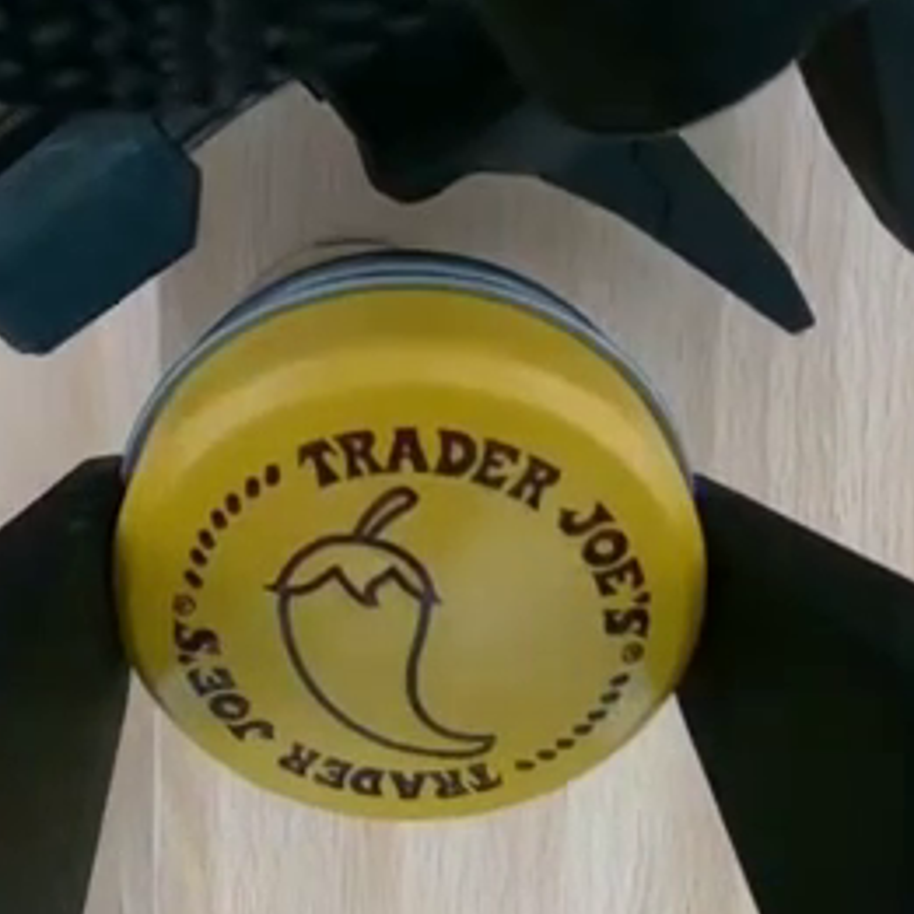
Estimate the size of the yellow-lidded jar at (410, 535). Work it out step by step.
Physical size: about 4.6 cm
Endpoints: (113, 535), (705, 535)
Size in the image = 705 - 113 = 592 px
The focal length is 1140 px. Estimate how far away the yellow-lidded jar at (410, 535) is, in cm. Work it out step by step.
Distance = focal length * physical size / size in the image = 1140 * 4.6 / 592 = 8.9 cm
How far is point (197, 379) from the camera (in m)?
0.093
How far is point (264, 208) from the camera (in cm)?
20.1
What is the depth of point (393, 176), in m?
0.130
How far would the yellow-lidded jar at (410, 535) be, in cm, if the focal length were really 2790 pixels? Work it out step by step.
Distance = focal length * physical size / size in the image = 2790 * 4.6 / 592 = 21.7 cm
